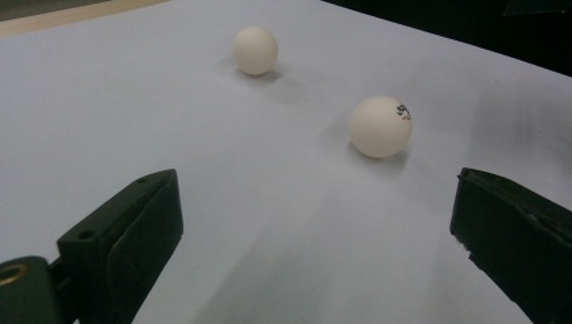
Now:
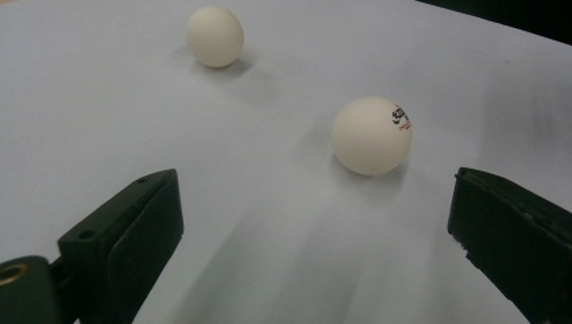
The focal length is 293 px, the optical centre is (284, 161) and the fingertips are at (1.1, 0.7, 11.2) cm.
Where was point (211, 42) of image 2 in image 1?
[252, 54]
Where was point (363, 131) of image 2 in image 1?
[374, 120]
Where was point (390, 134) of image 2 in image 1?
[395, 123]
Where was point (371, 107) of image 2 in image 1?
[381, 103]
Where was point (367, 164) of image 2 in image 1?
[377, 148]
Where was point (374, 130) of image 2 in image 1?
[382, 120]
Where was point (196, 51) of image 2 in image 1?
[238, 61]
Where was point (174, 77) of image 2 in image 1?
[219, 81]
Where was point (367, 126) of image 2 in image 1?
[377, 116]
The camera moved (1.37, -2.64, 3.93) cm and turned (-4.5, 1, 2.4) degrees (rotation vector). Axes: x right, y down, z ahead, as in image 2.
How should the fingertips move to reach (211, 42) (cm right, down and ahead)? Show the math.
Same point in image 1: (252, 54)
Lens distortion: small
Corrected for the turn = (252, 54) rotated by (4.5, -1, -2.4) degrees = (241, 28)
Parallax in x = 241 − 211 = 30 px
Pixels from centre = 241 − 284 = -43 px
Depth = (focal length × move right − pixels from centre × move ahead) / parallax = (293 × 1.37 − (-43) × 3.93) / 30 = (401.41 − (-168.99)) / 30 = 570.4 / 30 = 19.0 cm
Right of the camera = (x − centre x) × depth / focal length = (211 − 284) × 19.0 / 293 = -4.7 cm
Down from the camera = (y − centre y) × depth / focal length = (42 − 161) × 19.0 / 293 = -7.7 cm
From the fingertips = (right, down, depth) − fingertips = (-4.7, -7.7, 19.0) − (1.1, 0.7, 11.2) = (-5.8, -8.4, 7.8) cm
Is that point where the fingertips would close? no
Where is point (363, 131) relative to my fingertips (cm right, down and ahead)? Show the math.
Same point in image 1: (374, 120)
Lens distortion: small
Corrected for the turn = (374, 120) rotated by (4.5, -1, -2.4) degrees = (367, 93)
Parallax in y = 93 − 131 = -38 px
Pixels from centre = 93 − 161 = -68 px
Depth = (focal length × move down − pixels from centre × move ahead) / parallax = (293 × (-2.64) − (-68) × 3.93) / (-38) = (-773.52 − (-267.24)) / (-38) = -506.28 / (-38) = 13.3 cm
Right of the camera = (x − centre x) × depth / focal length = (363 − 284) × 13.3 / 293 = 3.6 cm
Down from the camera = (y − centre y) × depth / focal length = (131 − 161) × 13.3 / 293 = -1.4 cm
From the fingertips = (right, down, depth) − fingertips = (3.6, -1.4, 13.3) − (1.1, 0.7, 11.2) = (2.5, -2.1, 2.1) cm
Is that point where the fingertips would close? no
